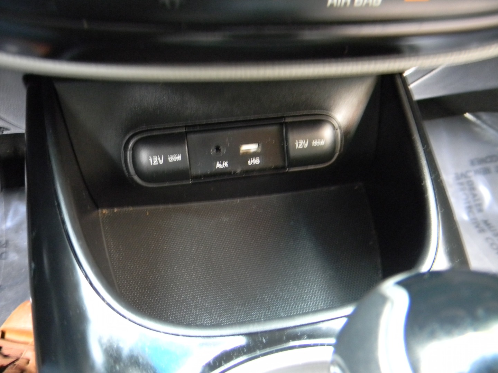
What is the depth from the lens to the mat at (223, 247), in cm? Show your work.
Edges: (112, 272), (377, 244)
Real size across the line of sight ≈ 14.5 cm
Apparent size = √((377 - 112)² + (272 - 244)²) = 266 px
Focal length ≈ 400 px
Depth = focal length · real size / apparent size = 400 · 14.5 / 266 = 21.8 cm
